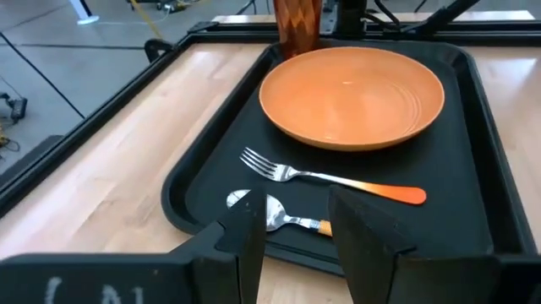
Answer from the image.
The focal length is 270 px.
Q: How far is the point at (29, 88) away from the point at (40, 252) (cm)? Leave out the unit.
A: 348.2
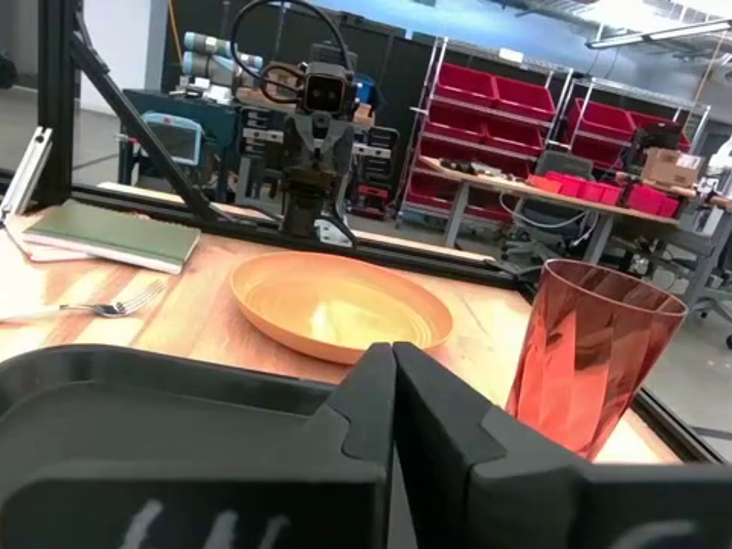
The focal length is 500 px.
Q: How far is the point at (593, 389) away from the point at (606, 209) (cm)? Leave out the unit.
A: 334.1
